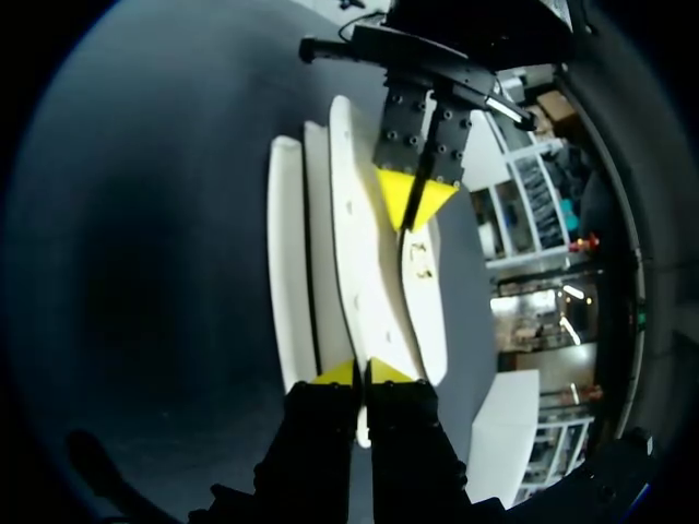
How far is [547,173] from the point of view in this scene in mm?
1751

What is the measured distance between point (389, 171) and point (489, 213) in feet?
9.821

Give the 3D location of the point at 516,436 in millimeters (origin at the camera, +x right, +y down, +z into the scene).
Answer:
(312, 333, 297)

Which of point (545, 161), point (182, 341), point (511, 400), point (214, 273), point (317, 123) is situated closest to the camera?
point (182, 341)

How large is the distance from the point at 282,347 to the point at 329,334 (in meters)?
0.029

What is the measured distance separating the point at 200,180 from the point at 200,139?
1.25 inches

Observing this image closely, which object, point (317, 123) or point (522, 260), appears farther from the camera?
point (522, 260)

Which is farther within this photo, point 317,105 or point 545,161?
point 545,161

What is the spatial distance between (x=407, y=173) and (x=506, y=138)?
3.237 m

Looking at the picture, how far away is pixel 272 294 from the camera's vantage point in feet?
0.422

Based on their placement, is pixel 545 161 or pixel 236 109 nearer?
pixel 236 109

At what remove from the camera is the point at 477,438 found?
351 mm

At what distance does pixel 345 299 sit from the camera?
0.109m

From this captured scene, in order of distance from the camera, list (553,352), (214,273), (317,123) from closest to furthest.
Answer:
(214,273) < (317,123) < (553,352)

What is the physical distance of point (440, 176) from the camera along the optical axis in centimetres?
12.7

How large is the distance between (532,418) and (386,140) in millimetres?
534

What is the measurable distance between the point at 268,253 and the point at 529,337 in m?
4.396

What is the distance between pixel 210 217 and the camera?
107mm

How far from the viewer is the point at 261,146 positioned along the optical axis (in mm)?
137

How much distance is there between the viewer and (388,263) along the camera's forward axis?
147mm

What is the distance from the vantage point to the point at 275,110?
0.150 metres

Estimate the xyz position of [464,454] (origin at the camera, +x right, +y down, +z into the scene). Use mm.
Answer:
(217, 384, 334)

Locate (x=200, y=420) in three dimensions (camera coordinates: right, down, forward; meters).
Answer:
(-0.082, 0.077, 0.079)
